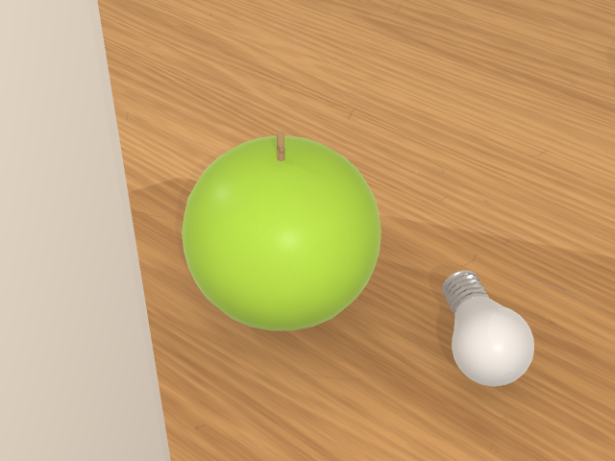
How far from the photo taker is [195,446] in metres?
0.275

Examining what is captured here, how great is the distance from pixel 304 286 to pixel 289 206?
2.6 centimetres

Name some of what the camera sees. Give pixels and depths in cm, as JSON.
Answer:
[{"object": "bulb", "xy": [486, 333], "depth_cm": 27.8}]

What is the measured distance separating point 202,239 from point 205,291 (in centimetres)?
2.1

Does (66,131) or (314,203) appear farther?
(314,203)

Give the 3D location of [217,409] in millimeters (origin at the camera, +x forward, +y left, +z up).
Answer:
(286, 30, -59)

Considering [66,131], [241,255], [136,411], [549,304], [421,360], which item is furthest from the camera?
[549,304]

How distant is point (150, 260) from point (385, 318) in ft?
0.312

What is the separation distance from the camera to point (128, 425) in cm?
19.0

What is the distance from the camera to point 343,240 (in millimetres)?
277

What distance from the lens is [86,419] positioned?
168 millimetres

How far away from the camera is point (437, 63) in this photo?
1.501 feet

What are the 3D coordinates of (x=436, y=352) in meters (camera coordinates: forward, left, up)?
(0.305, -0.045, -0.043)

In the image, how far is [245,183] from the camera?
0.277 m

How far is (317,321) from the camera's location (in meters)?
0.292

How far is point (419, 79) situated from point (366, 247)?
184mm

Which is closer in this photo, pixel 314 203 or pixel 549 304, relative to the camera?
pixel 314 203

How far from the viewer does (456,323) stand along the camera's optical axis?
0.960ft
